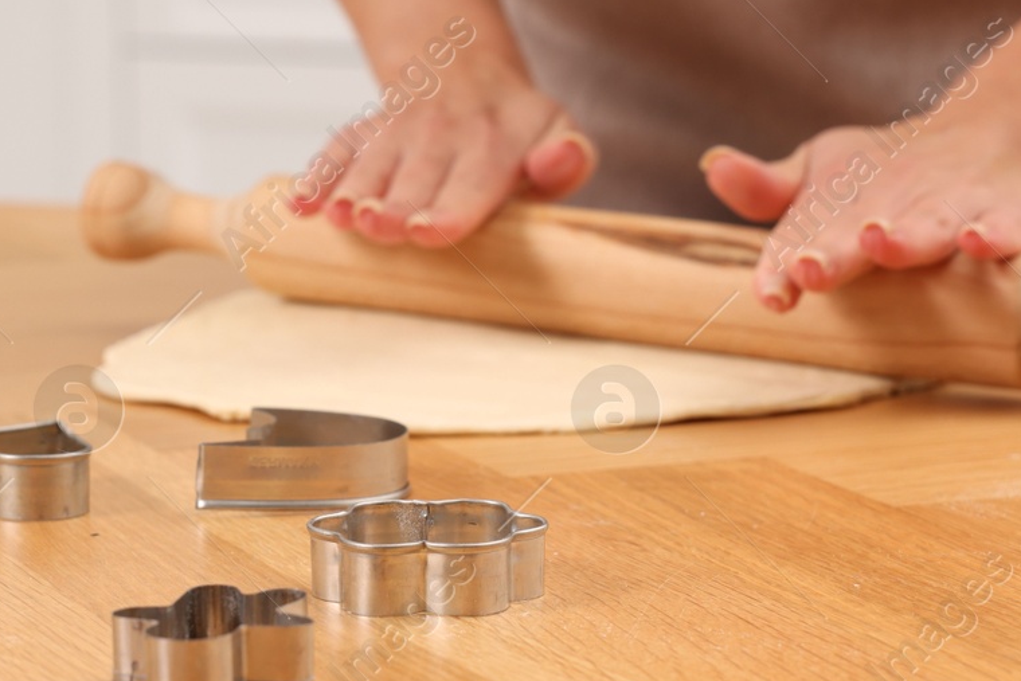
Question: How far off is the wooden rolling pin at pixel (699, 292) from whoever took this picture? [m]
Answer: 1.21 m from the camera.

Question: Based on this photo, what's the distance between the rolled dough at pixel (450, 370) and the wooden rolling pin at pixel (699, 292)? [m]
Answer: ~0.09 m

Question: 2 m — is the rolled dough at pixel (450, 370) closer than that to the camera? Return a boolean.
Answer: True

